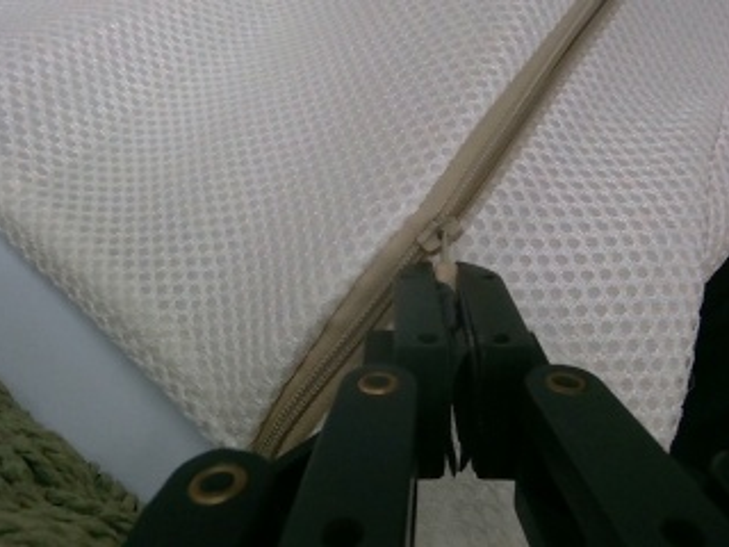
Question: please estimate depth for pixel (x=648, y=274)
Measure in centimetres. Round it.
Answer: approx. 12 centimetres

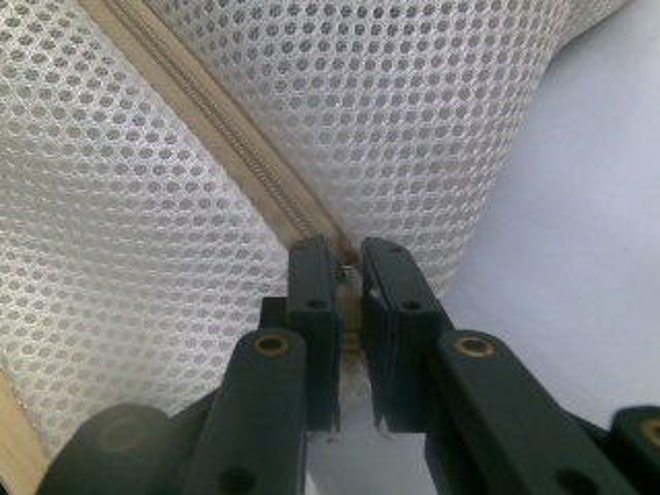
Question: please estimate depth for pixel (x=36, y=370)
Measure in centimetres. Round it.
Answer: approx. 11 centimetres

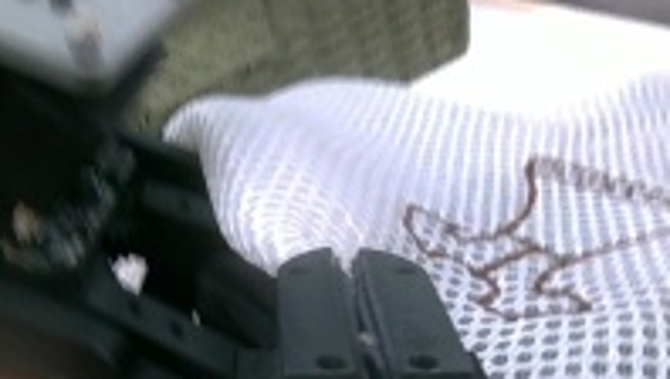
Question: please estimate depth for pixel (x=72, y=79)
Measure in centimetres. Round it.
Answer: approx. 12 centimetres

